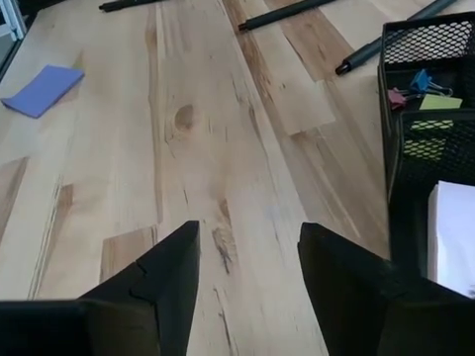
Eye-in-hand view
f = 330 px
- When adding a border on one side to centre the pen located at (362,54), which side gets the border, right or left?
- Right.
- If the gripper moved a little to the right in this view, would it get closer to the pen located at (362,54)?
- Yes.
